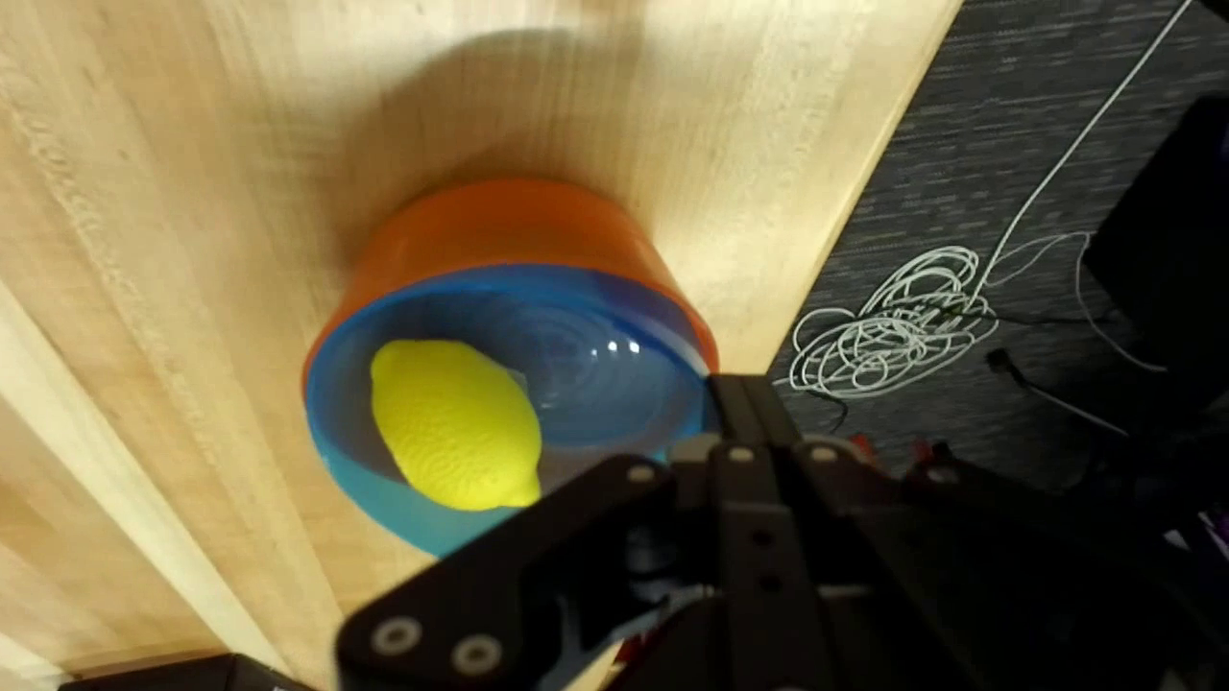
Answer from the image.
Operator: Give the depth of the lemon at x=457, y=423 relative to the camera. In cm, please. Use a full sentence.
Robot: The lemon at x=457, y=423 sits 18.3 cm from the camera.
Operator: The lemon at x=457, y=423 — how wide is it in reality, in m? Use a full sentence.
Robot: Measured across, the lemon at x=457, y=423 comes to 0.043 m.
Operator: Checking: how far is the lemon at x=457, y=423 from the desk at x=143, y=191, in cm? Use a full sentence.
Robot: The distance separating the lemon at x=457, y=423 and the desk at x=143, y=191 is roughly 10.9 cm.
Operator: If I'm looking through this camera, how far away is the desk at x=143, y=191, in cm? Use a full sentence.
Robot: The desk at x=143, y=191 has a depth from the camera of 19.3 cm.
